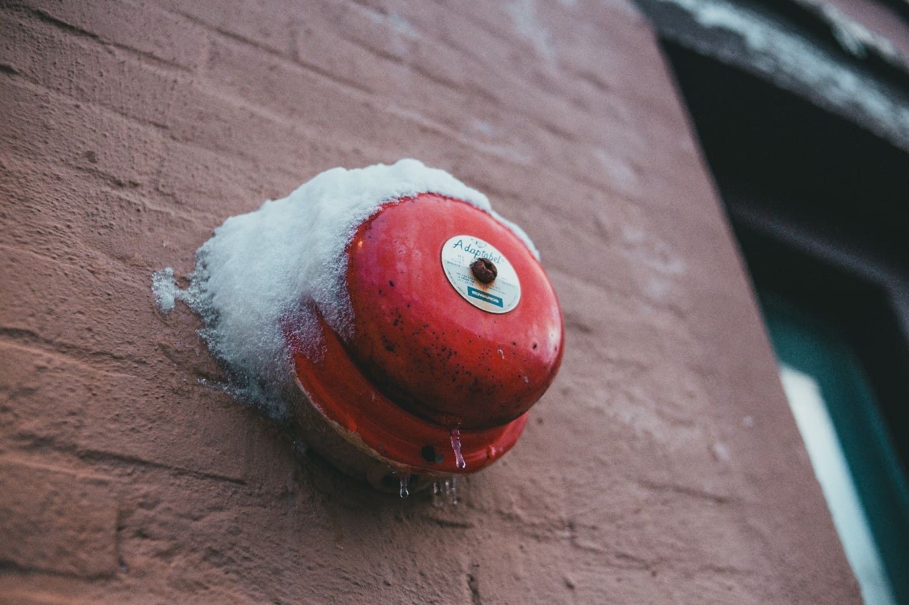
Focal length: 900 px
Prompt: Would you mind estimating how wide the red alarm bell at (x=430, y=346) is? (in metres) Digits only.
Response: 0.16

